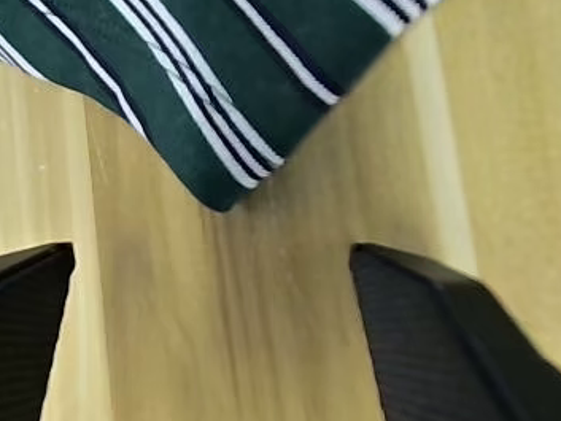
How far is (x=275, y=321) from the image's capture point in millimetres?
113

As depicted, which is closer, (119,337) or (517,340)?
(517,340)

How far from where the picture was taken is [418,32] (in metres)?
0.10

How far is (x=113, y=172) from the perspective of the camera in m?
0.13

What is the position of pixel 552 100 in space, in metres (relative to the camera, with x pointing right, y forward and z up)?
(0.048, 0.096, 0.020)

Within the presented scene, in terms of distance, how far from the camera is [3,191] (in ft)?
0.49

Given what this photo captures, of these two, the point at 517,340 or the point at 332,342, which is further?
the point at 332,342

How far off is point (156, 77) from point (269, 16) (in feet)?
0.10

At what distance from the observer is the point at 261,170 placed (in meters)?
0.11

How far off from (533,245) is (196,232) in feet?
0.23

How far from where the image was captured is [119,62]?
0.384 feet

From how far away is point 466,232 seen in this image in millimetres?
102

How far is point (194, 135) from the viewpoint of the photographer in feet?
0.37

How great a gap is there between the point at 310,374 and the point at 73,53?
0.332 ft

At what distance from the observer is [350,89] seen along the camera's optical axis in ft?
0.34

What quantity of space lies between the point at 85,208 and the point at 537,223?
109 mm

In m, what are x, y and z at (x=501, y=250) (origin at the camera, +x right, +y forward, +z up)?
(0.041, 0.100, -0.007)

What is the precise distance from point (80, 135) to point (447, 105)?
0.312ft

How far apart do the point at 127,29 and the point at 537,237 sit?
0.325ft

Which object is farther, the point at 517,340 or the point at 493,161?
the point at 493,161

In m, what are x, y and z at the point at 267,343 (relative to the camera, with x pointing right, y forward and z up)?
(-0.003, 0.114, -0.031)
